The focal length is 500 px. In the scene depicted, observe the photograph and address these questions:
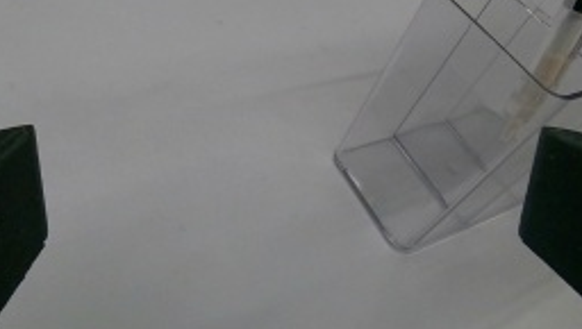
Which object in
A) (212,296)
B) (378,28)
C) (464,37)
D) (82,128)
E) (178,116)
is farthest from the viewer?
(378,28)

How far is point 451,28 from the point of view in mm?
170

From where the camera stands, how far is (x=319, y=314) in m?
0.197

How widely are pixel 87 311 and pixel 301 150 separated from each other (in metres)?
0.122

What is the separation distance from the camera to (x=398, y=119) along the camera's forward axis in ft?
0.669

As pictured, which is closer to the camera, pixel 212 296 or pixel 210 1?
pixel 212 296

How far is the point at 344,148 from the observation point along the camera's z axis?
238 mm

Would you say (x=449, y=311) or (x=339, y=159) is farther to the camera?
(x=339, y=159)

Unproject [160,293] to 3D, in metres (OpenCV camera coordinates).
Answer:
(-0.048, 0.048, 0.182)

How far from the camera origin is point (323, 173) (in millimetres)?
240

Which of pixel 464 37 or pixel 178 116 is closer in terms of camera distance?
pixel 464 37

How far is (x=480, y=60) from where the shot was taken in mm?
166

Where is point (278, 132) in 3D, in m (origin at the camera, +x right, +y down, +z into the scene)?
(-0.007, -0.016, 0.247)

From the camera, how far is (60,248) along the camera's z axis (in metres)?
0.179

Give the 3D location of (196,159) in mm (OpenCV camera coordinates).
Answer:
(-43, -2, 222)

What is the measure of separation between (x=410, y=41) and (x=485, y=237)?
0.370 ft

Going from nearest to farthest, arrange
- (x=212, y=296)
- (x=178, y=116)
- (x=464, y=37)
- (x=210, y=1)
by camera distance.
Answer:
(x=464, y=37)
(x=212, y=296)
(x=178, y=116)
(x=210, y=1)

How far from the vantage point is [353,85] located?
28.8 centimetres

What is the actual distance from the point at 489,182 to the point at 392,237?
0.052 m

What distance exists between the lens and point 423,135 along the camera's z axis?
19.7 centimetres

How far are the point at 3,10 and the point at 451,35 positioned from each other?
0.217 metres

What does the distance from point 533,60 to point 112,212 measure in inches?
7.74

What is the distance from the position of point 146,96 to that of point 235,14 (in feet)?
0.295
